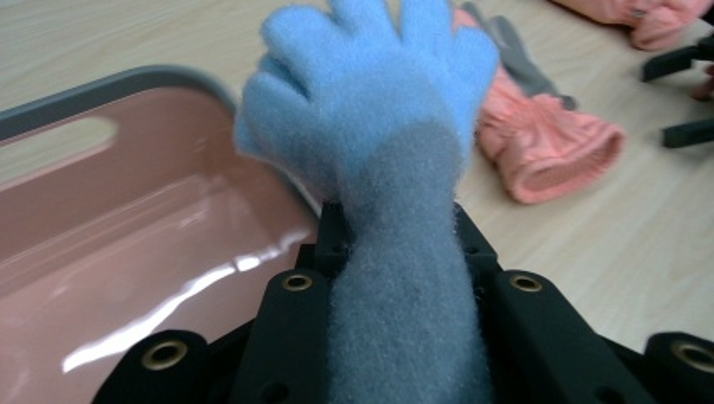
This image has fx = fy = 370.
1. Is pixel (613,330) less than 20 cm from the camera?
Nope
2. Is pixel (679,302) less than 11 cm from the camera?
Nope
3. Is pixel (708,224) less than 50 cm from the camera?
Yep
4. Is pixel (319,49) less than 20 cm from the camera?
Yep
